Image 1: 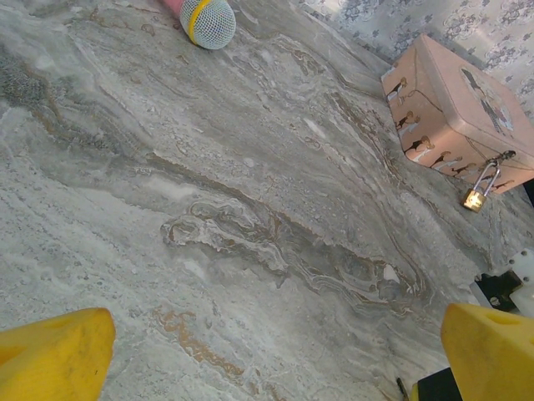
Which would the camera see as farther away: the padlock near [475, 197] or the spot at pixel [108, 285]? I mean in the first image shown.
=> padlock near [475, 197]
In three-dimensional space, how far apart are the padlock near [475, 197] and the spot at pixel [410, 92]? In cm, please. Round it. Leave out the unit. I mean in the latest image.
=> 17
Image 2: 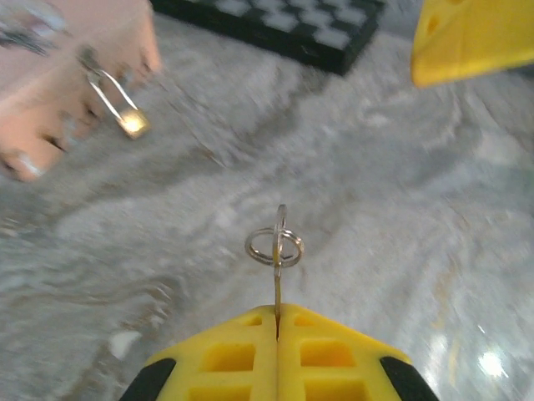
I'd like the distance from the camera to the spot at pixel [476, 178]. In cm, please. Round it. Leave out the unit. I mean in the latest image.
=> 36
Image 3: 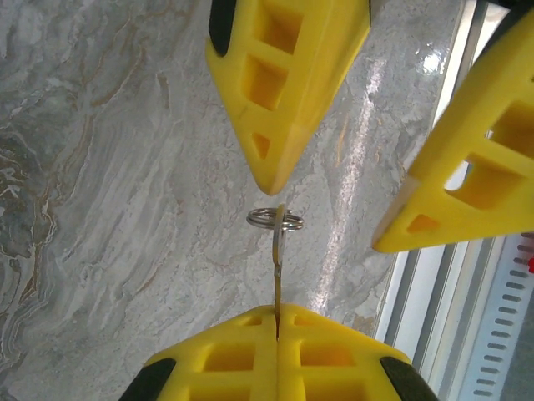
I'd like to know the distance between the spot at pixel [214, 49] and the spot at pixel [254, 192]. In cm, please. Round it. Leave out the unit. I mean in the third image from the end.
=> 17
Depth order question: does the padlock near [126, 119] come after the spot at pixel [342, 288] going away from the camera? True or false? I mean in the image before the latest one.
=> true
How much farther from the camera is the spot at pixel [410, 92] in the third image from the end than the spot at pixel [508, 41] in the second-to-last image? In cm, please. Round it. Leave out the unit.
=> 34
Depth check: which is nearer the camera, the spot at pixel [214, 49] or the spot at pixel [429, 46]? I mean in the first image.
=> spot at pixel [214, 49]
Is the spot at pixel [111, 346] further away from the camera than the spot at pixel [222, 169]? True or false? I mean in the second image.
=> false
